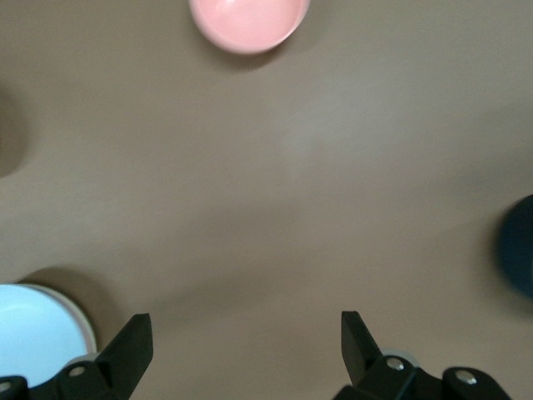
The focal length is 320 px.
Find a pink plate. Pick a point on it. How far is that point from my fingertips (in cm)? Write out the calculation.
Where the fingertips would meet: at (247, 318), depth ≈ 16.4 cm
Pink plate: at (245, 27), depth ≈ 41.4 cm
Forward = object depth - fingertip depth = 41.4 - 16.4 = 25.0 cm
Right of the fingertips ≈ -1.9 cm
Down from the fingertips ≈ -28.5 cm
Straight-line distance = √(forward² + right² + down²) = √(25.0² + (-1.9)² + (-28.5)²) = 38.0 cm
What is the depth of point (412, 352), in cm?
46.4
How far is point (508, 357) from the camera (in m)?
0.463
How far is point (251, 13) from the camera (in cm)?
41.3
